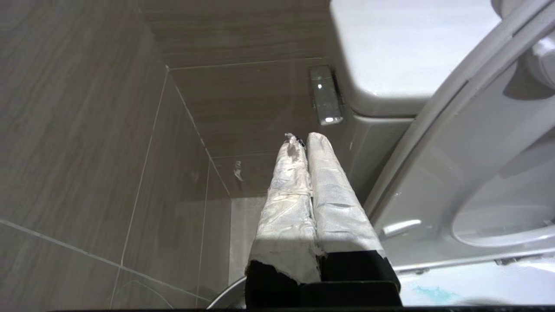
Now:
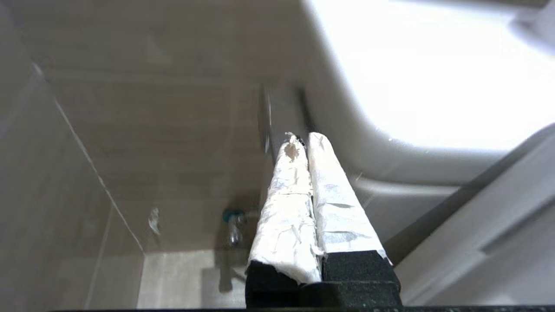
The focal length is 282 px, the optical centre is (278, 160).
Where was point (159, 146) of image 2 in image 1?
[240, 113]
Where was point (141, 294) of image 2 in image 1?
[232, 227]
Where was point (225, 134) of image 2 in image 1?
[287, 100]
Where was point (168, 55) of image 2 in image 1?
[245, 48]
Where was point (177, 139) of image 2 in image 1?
[252, 107]
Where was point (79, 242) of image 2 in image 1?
[194, 183]
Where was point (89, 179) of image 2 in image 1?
[195, 140]
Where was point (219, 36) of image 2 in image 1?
[278, 30]
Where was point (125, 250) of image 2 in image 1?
[218, 193]
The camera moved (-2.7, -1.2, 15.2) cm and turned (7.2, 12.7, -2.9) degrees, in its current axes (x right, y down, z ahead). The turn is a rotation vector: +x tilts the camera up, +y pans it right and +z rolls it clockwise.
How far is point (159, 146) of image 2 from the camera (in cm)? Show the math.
Same point in image 1: (240, 113)
Lens distortion: small
Corrected for the turn = (240, 113) rotated by (-7.2, -12.7, 2.9) degrees = (176, 144)
Disparity in x = 176 − 159 = 17 px
Pixels from centre = 176 − 278 = -102 px
Depth = (focal length × move right − pixels from centre × move ahead) ÷ disparity = (282 × (-2.7) − (-102) × 15.2) ÷ 17 = (-761.4 − (-1550.4)) ÷ 17 = 789 ÷ 17 = 46.4 cm
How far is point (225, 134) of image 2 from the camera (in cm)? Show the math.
Same point in image 1: (287, 100)
Lens distortion: small
Corrected for the turn = (287, 100) rotated by (-7.2, -12.7, 2.9) degrees = (226, 135)
Disparity in x = 226 − 225 = 1 px, too small to triangulate
Depth by eye ≈ 47.8 cm
